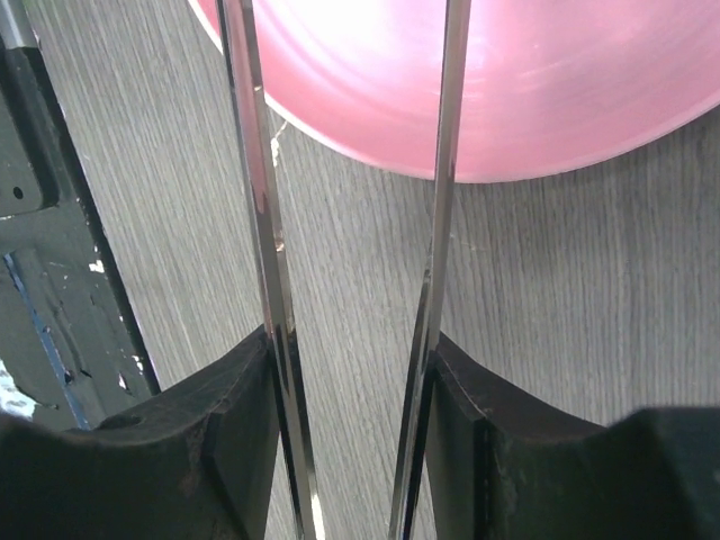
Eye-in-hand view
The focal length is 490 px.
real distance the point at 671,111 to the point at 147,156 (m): 0.195
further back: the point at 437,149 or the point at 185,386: point at 437,149
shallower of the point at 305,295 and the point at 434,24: point at 434,24
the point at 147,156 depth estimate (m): 0.214
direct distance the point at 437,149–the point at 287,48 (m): 0.064
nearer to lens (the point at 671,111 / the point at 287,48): point at 671,111
